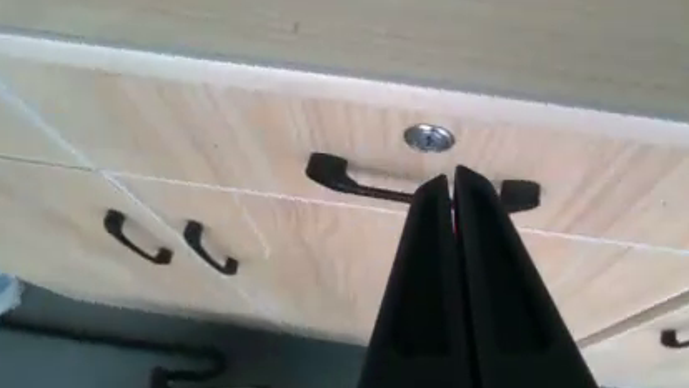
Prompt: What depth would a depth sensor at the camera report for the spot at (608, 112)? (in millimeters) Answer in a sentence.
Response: The spot at (608, 112) sits about 213 millimetres away.

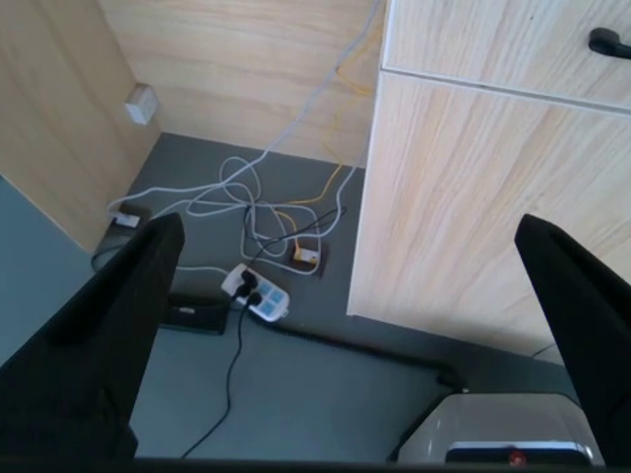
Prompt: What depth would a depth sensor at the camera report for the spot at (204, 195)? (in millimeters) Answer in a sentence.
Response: The spot at (204, 195) sits about 1187 millimetres away.

